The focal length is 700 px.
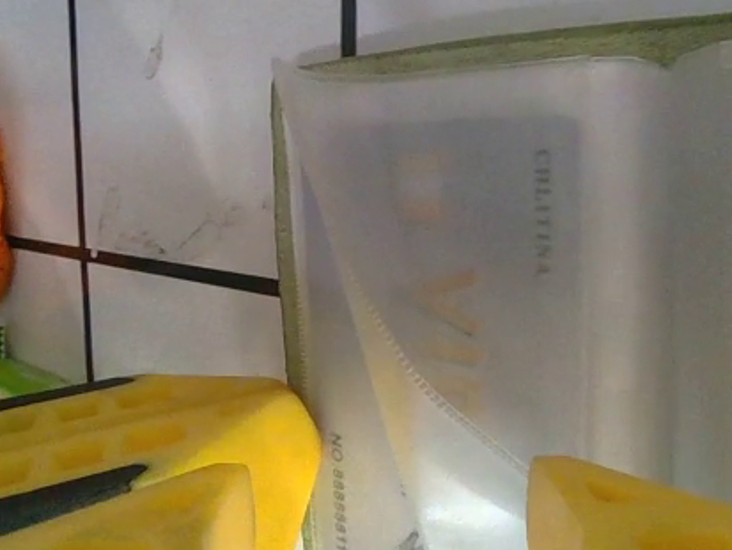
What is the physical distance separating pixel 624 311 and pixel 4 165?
0.671 feet

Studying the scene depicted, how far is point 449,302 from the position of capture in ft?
0.371

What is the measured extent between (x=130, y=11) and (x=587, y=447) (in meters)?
0.148

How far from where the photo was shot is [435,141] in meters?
0.111

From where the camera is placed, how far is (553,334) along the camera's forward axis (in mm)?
100

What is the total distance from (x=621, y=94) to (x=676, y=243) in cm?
2.0

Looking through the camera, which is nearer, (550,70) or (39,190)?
(550,70)

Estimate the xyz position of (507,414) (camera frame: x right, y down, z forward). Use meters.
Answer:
(0.022, 0.021, 0.108)

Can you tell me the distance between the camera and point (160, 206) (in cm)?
17.6

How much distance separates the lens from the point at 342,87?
0.128 m

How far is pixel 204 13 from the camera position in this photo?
0.512 ft

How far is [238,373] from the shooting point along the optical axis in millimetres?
166

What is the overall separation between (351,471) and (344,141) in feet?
0.206

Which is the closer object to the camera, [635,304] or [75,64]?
[635,304]

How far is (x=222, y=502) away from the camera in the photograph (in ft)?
0.266

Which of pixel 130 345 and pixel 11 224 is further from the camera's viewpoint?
pixel 11 224

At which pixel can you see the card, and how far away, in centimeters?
(470, 233), 10.8 centimeters

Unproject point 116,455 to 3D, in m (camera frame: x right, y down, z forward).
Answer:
(-0.041, 0.029, 0.115)

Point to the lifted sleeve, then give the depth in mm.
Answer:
(513, 518), 111 mm
